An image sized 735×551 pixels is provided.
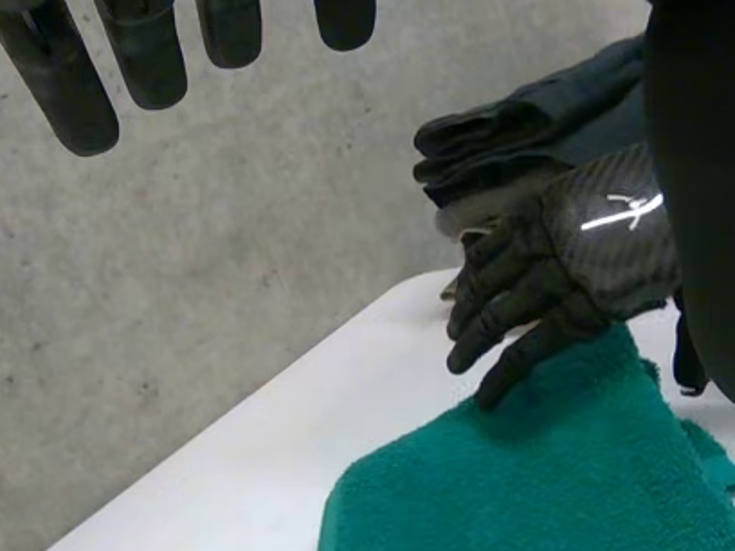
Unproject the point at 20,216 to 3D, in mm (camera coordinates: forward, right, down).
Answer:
(665, -327, -55)

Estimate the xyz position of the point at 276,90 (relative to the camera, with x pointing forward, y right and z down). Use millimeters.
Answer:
(919, -117, -237)

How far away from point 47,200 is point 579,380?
0.540m

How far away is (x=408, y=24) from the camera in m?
1.138

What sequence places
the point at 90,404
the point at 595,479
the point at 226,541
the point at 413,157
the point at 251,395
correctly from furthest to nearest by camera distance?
the point at 413,157 > the point at 251,395 > the point at 90,404 > the point at 226,541 > the point at 595,479

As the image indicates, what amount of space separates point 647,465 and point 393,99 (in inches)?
33.36

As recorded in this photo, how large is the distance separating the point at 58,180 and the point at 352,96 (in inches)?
18.12

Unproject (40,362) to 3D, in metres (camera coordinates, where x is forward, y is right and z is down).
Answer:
(0.661, -0.308, 0.083)

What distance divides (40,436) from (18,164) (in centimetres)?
25.8

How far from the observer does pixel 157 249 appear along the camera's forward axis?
0.766 m

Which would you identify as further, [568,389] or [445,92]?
[445,92]

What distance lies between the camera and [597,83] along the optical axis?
0.581 meters

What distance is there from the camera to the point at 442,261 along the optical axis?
112.4cm

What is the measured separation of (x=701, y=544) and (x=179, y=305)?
60.2cm

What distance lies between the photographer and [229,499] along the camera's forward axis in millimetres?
581

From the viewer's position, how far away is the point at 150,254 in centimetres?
75.8

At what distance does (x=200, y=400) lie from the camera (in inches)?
30.64

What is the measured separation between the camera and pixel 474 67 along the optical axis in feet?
4.145

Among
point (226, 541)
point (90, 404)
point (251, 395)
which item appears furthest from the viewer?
point (251, 395)

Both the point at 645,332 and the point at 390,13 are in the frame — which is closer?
the point at 645,332

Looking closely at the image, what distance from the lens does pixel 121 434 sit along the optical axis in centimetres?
70.8

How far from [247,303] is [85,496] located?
11.00 inches

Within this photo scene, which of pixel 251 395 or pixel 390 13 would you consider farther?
pixel 390 13
